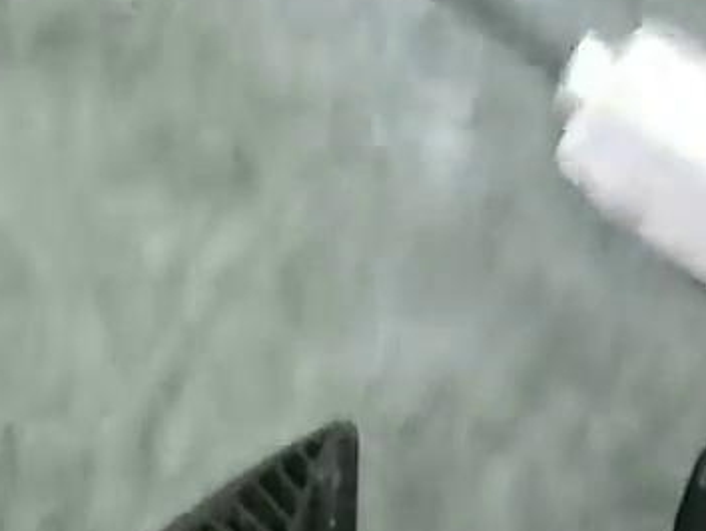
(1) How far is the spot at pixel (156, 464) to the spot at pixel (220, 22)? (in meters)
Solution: roughly 0.085 m
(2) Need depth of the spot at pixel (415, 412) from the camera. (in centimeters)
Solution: roughly 16.5 cm
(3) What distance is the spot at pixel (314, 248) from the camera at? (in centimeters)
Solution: roughly 17.0 cm
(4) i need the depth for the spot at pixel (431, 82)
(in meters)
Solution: roughly 0.188 m
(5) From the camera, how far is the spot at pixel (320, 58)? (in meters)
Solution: roughly 0.183 m
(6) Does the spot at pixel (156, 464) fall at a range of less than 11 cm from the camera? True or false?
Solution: false
